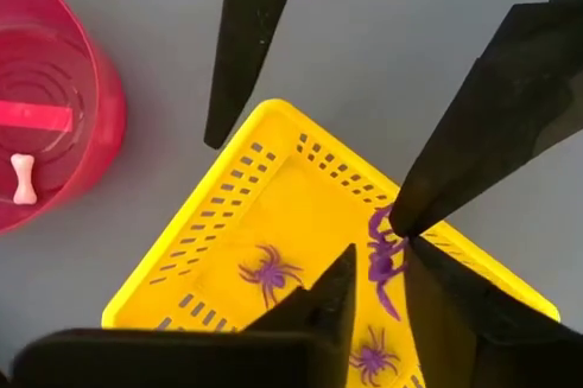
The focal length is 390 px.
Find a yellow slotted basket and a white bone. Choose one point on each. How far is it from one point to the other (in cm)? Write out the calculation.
Yellow slotted basket: at (223, 262), depth ~ 20.2 cm
White bone: at (25, 180), depth ~ 19.0 cm
Offset in the image plane ~ 10.5 cm
Depth offset = 20.2 - 19.0 = 1.2 cm
Total distance = sqrt(offset in the image plane**2 + depth offset**2) = sqrt(10.5**2 + 1.2**2) = 10.6 cm
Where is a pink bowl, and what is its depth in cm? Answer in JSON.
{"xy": [21, 97], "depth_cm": 19.4}
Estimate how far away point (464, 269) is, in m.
0.079
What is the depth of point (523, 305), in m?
0.065
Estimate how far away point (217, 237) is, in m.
0.198
